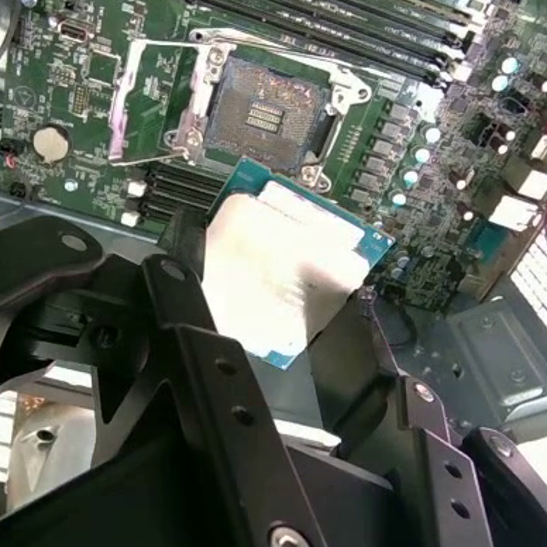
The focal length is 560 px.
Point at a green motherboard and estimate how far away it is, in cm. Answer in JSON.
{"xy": [355, 83], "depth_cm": 30.1}
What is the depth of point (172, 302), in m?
0.10
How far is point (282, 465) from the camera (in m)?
0.07
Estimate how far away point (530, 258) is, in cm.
31.3
